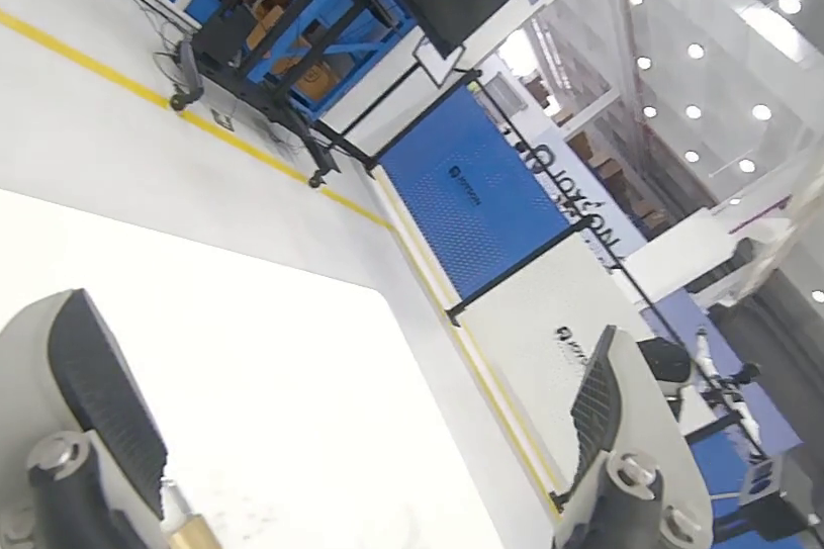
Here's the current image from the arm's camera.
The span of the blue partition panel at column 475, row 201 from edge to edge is 912 mm.
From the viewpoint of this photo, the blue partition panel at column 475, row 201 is 3608 mm away.
